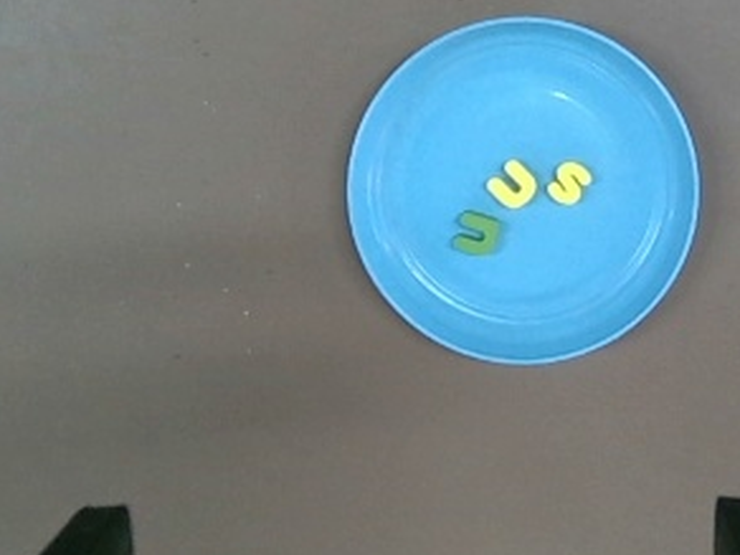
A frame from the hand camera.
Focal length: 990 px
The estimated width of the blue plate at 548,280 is 7.8in.
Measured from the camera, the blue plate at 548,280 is 22.8in away.
